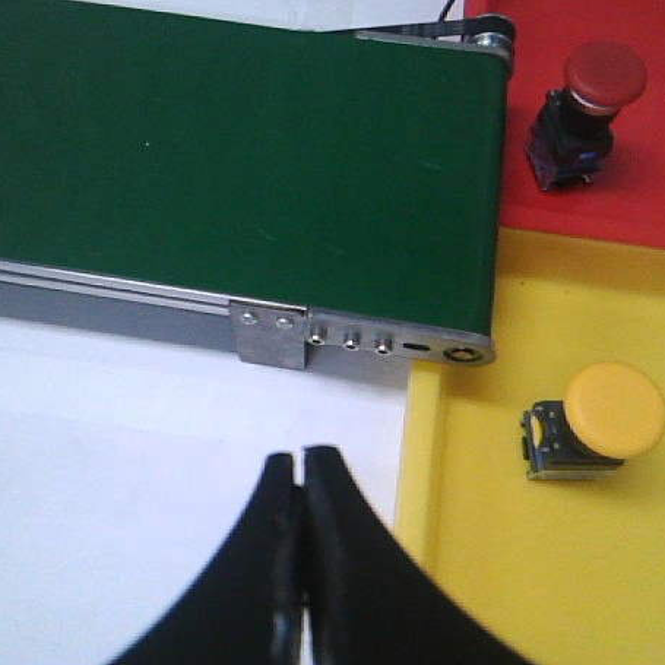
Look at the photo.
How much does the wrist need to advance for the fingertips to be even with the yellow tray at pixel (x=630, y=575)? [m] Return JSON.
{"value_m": 0.16}
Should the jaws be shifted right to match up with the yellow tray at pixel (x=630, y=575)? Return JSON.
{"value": true}
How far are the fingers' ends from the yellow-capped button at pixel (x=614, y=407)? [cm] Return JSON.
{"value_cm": 20}
